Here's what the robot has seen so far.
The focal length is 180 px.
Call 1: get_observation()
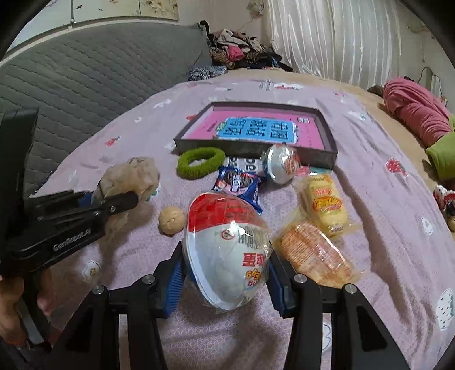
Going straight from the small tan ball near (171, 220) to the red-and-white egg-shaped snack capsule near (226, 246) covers 130 millimeters.
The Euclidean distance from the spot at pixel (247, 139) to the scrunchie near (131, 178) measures 250 millimeters.
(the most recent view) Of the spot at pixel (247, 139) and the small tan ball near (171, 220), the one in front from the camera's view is the small tan ball near (171, 220).
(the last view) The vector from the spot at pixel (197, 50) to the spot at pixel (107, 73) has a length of 984 millimeters.
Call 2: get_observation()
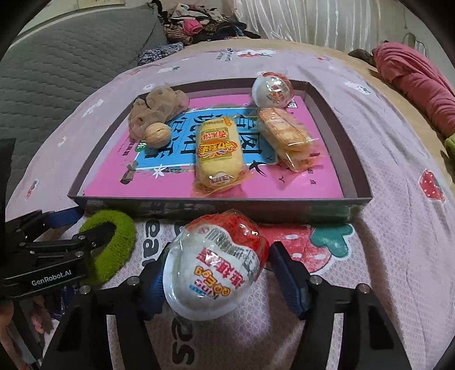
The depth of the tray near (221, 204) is 121 millimeters.
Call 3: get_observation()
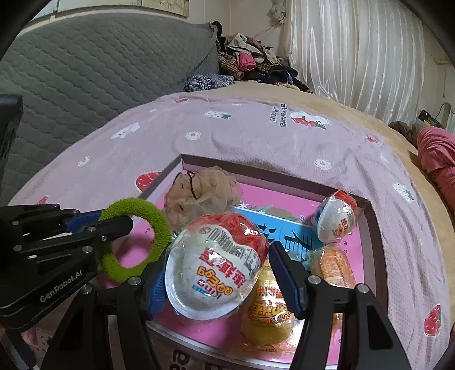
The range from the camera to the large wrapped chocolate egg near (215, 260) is 73 millimeters.
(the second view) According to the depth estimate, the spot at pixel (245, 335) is 79 millimeters from the camera.
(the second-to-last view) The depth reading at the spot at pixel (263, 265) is 100 millimeters.
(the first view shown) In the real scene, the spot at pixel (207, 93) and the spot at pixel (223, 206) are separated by 678 millimeters, point to point.
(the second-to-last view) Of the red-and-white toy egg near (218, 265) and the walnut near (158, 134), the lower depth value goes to the red-and-white toy egg.
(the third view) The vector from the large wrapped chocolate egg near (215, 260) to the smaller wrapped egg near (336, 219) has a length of 151 millimeters.
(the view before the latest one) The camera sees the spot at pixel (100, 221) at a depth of 136 millimeters.
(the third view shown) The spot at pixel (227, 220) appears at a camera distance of 95 millimeters.
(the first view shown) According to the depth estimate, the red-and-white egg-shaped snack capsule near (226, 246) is 80 millimeters from the camera.
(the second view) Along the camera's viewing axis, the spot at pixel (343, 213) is 115 millimeters out.
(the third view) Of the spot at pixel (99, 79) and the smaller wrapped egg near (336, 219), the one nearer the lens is the smaller wrapped egg near (336, 219).
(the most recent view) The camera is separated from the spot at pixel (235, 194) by 208 millimeters.
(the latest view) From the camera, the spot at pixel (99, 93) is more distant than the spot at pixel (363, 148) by 94 millimeters.
